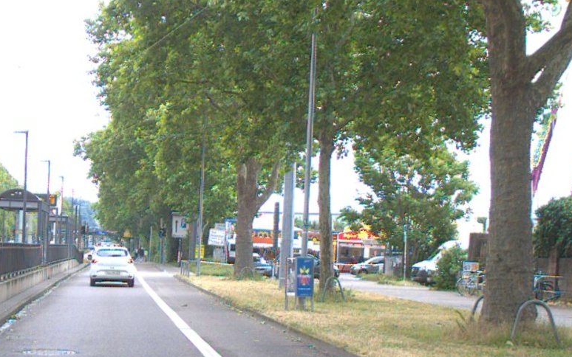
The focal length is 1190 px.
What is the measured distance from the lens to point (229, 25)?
1364 inches

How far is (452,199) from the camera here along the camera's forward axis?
252 ft

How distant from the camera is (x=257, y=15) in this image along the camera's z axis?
3169cm

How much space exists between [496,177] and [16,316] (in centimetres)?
1083

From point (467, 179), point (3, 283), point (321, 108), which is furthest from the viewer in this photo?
point (467, 179)

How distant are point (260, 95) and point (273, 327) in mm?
16027

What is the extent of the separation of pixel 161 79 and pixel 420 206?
41680 mm

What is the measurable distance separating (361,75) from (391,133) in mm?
6846

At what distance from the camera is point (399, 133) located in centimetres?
4010

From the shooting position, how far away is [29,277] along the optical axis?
37996 mm

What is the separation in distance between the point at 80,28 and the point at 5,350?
1769 inches

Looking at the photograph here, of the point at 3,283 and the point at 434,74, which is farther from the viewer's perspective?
the point at 434,74

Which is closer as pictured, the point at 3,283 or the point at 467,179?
the point at 3,283

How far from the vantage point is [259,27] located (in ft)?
103

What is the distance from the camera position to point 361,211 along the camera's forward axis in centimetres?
8004

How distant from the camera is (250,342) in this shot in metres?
20.3

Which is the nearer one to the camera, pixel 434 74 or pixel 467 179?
pixel 434 74

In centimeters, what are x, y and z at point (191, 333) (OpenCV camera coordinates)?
(-174, 273, 2181)

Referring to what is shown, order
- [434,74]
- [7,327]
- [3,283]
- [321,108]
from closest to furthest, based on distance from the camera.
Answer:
[7,327]
[3,283]
[434,74]
[321,108]

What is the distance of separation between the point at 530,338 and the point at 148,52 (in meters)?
17.6

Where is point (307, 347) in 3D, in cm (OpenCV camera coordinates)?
(35, 261, 1941)

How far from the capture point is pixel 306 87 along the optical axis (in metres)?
32.6

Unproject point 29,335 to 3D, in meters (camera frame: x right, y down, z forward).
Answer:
(-4.57, 2.69, 20.95)
